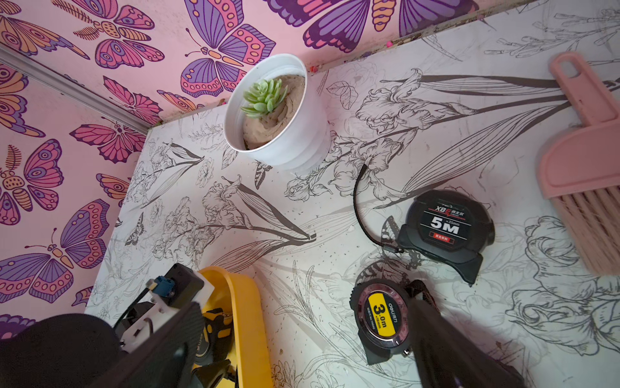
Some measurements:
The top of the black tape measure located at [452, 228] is 4.4 centimeters above the tabletop.
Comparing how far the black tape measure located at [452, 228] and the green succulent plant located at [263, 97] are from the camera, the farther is the green succulent plant.
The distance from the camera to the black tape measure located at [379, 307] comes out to 20.9 centimeters.
